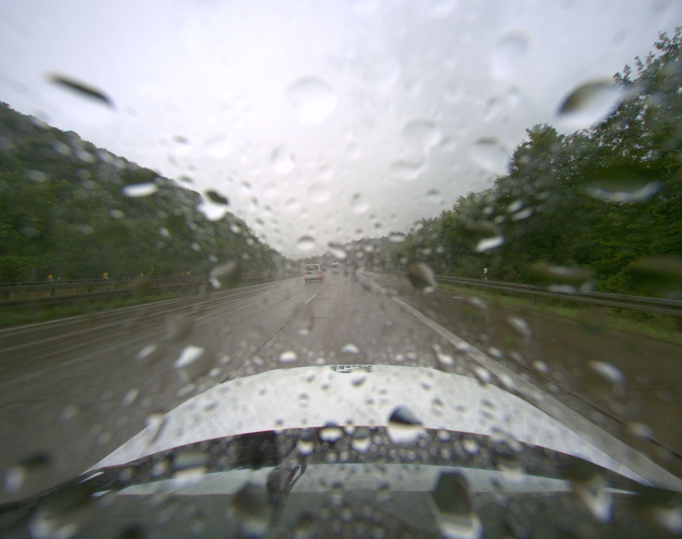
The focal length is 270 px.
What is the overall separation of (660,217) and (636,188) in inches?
69.7

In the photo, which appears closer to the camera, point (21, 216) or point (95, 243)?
point (21, 216)

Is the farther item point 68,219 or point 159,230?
point 159,230

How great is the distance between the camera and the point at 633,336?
5.32m

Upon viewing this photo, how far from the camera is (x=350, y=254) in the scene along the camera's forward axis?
220ft

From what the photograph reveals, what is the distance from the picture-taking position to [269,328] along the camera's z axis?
6989 millimetres

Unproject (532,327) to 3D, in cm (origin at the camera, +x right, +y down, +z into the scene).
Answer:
(458, 137, 626)

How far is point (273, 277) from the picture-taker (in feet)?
119

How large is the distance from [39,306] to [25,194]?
36.9 metres

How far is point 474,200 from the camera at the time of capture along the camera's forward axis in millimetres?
22485

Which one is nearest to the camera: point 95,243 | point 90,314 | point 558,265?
point 90,314

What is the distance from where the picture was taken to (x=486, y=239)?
2187cm

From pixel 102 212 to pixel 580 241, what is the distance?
5761 centimetres

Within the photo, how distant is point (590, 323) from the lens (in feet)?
20.7

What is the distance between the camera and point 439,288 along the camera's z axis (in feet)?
55.7

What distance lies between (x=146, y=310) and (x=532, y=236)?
21.7 m

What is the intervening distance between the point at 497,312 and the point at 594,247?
972cm

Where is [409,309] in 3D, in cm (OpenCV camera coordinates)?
(246, 140, 944)

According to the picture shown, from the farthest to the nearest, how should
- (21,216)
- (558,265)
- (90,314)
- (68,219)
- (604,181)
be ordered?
(68,219)
(21,216)
(558,265)
(604,181)
(90,314)

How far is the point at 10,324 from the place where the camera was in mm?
8315

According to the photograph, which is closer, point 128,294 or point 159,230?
point 128,294

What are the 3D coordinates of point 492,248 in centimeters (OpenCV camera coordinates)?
(1091, -147, 1878)

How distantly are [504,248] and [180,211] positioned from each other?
6542cm
